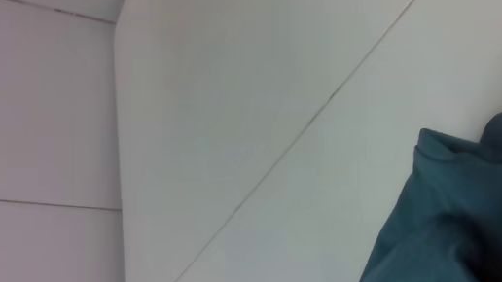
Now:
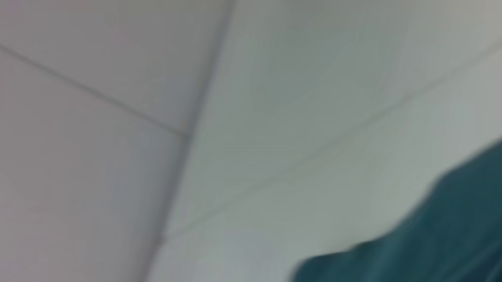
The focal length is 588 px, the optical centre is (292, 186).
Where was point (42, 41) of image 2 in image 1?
out of view
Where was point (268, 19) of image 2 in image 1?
[157, 56]
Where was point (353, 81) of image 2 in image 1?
[269, 92]
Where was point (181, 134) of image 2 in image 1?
[107, 210]
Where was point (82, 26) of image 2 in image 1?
out of view
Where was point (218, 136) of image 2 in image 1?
[146, 200]
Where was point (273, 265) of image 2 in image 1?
out of view
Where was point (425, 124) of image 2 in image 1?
[371, 116]
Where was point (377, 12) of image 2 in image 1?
[268, 5]
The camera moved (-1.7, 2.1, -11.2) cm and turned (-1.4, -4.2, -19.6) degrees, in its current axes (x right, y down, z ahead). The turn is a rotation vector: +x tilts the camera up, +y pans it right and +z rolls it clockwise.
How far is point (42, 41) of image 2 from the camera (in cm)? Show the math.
Match in image 1: out of view, so can't triangulate
Estimated depth ≈ 100.6 cm
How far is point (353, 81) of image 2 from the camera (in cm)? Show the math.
Match in image 1: (269, 92)
Lens distortion: small
With the camera's turn undone = (269, 92) rotated by (1.4, 4.2, 19.6) degrees = (347, 82)
Parallax in x = 347 - 353 = -6 px, too small to triangulate
Estimated depth ≈ 63.5 cm
